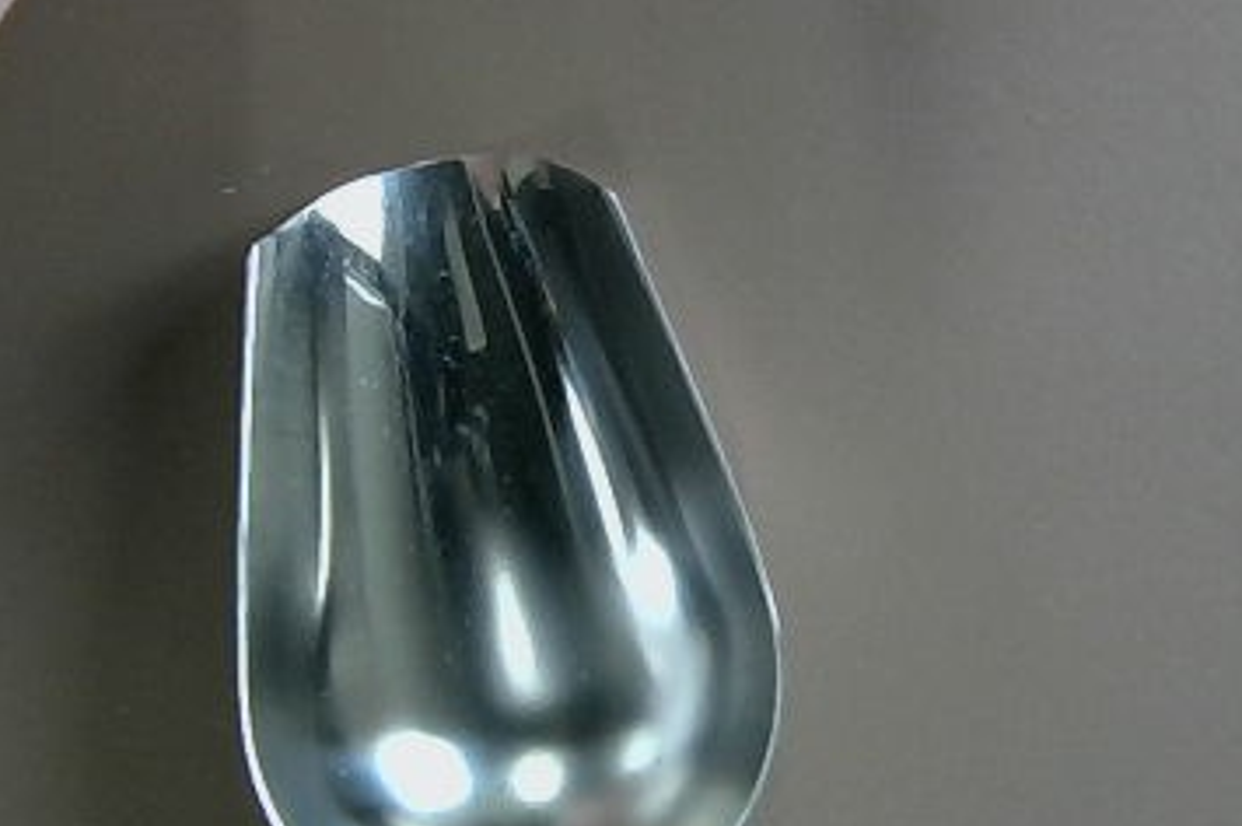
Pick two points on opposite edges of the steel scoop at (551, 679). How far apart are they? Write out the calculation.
Physical size ≈ 9.8 cm
Opposite edges: (243, 679), (774, 679)
Size in pixels = 774 − 243 = 531 px
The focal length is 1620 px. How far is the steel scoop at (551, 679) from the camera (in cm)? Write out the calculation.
Depth = focal length × physical size ÷ size in pixels = 1620 × 9.8 ÷ 531 = 29.9 cm
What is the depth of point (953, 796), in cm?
34.3
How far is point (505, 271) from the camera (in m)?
0.313
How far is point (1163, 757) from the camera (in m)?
0.345
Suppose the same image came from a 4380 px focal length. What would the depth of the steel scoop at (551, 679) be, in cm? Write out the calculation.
Depth = focal length × physical size ÷ size in pixels = 4380 × 9.8 ÷ 531 = 80.8 cm
